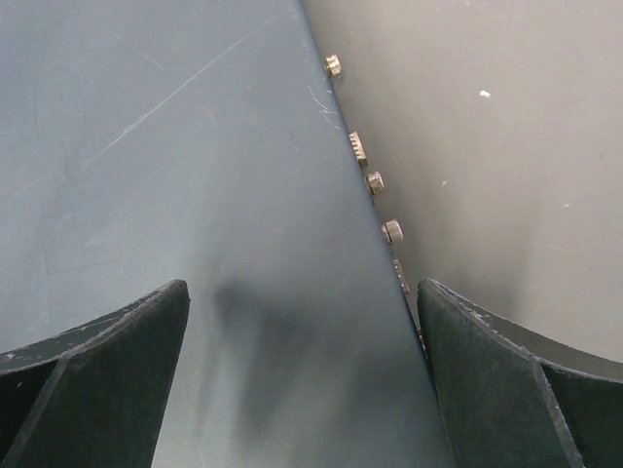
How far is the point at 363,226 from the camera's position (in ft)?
0.453

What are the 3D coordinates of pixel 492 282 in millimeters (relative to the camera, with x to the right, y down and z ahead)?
(79, 20, 166)

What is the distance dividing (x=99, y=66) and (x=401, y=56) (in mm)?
164

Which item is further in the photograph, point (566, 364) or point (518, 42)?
point (518, 42)

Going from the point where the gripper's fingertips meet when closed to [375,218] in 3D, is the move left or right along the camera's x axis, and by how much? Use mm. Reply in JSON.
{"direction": "right", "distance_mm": 27}

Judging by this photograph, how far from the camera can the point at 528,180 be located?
170mm

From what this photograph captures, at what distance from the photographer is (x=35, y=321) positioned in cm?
18.8

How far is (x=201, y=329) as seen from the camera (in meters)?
0.150

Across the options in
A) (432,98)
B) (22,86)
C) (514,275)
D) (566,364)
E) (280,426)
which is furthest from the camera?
(22,86)

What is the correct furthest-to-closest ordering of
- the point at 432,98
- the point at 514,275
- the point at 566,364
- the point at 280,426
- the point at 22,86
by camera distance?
the point at 22,86 → the point at 432,98 → the point at 514,275 → the point at 280,426 → the point at 566,364

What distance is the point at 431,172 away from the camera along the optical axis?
0.602 feet

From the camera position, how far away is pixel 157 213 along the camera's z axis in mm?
170

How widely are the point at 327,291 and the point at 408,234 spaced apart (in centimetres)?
6.3

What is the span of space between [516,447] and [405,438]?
0.049m

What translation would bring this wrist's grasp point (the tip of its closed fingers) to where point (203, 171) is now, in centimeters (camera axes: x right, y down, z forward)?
(-4.3, -4.9, 1.5)

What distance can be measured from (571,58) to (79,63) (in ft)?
0.840

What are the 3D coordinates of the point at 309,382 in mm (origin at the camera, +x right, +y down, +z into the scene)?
(-1, 51, 133)

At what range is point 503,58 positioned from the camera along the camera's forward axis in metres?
0.185

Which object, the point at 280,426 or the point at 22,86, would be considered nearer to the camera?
the point at 280,426

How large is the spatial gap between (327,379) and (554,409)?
0.253 feet

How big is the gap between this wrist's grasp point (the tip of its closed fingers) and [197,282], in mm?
43

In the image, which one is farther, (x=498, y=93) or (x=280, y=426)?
(x=498, y=93)

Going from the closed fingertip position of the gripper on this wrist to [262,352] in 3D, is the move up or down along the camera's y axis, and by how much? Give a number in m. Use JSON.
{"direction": "down", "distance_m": 0.022}

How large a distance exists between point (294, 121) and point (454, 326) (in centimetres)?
9.8

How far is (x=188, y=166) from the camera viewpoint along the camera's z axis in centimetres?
16.8

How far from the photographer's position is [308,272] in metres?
0.140

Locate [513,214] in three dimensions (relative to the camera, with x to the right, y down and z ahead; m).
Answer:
(0.090, -0.010, 0.169)
